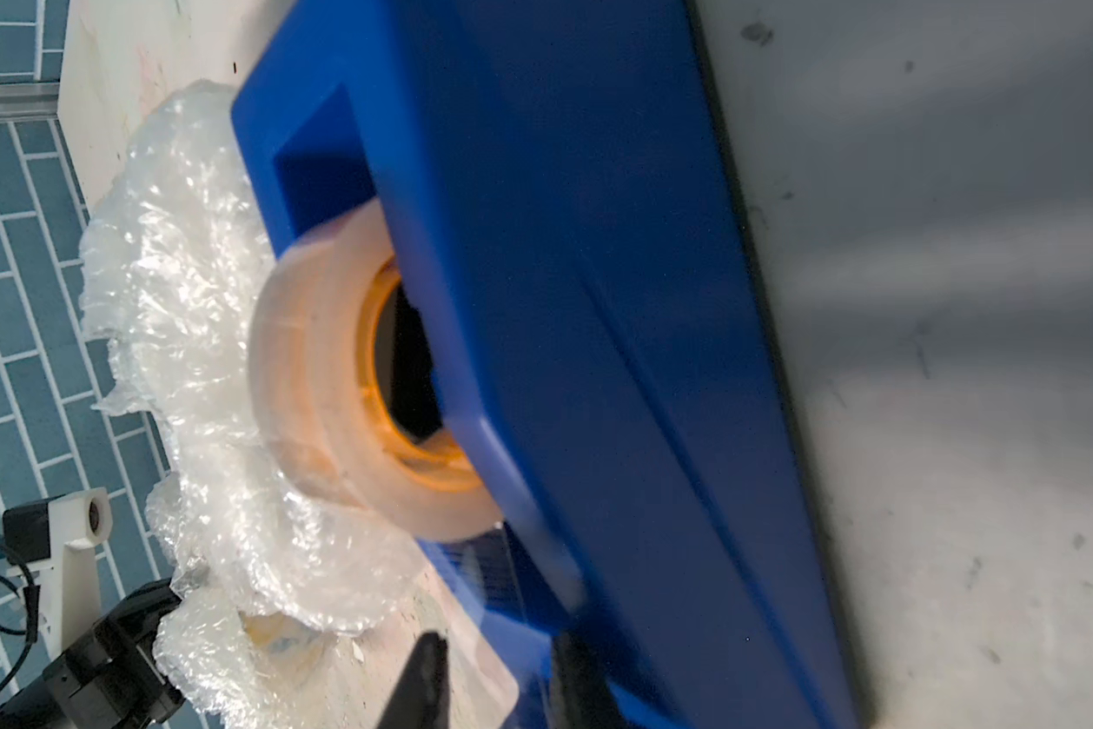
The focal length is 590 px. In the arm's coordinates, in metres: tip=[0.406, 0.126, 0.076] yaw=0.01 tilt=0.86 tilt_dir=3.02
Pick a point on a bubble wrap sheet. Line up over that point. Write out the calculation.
Bubble wrap sheet: pixel (295, 568)
Spot straight below the gripper: (532, 609)
Gap right in the image ≈ -0.080 m
Gap up in the image ≈ -0.041 m (measured in the arm's xy plane; from this camera angle, the point appears above the landing spot)
Image right, in the arm's axes = (cos(yaw), sin(yaw)) = (cos(0.01), sin(0.01)) = (1.000, 0.010)
Image up, in the arm's axes = (-sin(yaw), cos(yaw)) = (-0.010, 1.000)
Move = gap right × image right + gap up × image up = -0.080 × (1.000, 0.010) + (-0.041) × (-0.010, 1.000) = (-0.080, -0.042) m
Goal = tip + move = (0.406, 0.126) + (-0.080, -0.042) = (0.326, 0.084) m
Distance to move = √((-0.080)² + (-0.042)²) = 0.090 m
Lined up already (within 0.02 m)? 0.090 ≥ 0.02, so no
